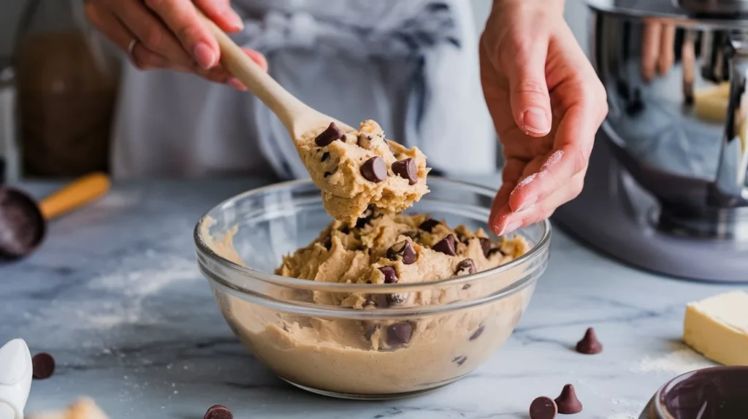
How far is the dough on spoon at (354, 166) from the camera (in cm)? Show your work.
Opposite edges: (323, 203), (426, 157)
True size across the view ≈ 5.4 cm
Apparent size = √((426 - 323)² + (203 - 157)²) = 113 px
Focal length ≈ 1770 px
Distance = focal length × true size / apparent size = 1770 × 5.4 / 113 = 84.6 cm
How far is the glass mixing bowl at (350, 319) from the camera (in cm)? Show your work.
Opposite edges: (196, 258), (550, 252)
True size across the view ≈ 16.8 cm
Apparent size = √((550 - 196)² + (258 - 252)²) = 354 px
Distance = focal length × true size / apparent size = 1770 × 16.8 / 354 = 84.0 cm
